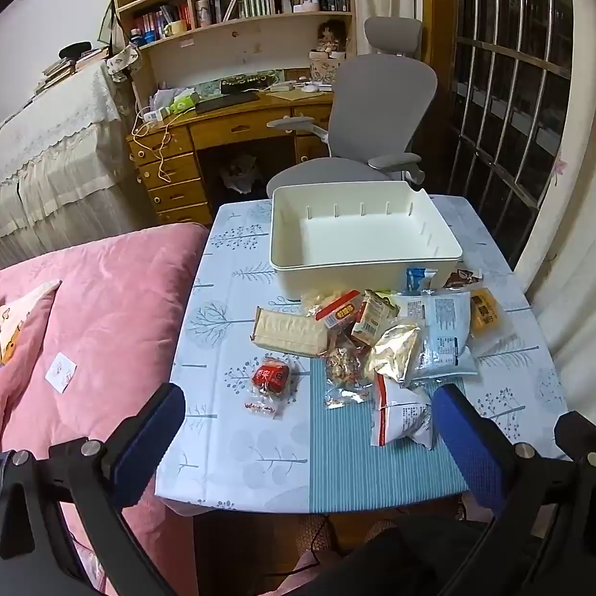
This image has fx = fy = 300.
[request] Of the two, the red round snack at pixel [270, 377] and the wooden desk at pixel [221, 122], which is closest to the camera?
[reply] the red round snack
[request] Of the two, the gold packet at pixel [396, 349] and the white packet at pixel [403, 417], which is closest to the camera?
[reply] the white packet
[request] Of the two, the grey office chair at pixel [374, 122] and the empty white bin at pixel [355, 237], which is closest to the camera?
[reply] the empty white bin
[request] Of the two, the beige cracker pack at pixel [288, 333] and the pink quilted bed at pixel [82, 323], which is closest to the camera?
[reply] the beige cracker pack
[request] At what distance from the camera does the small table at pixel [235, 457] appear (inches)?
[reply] 13.8 in
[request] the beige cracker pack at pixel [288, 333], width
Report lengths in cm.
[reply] 5.9 cm
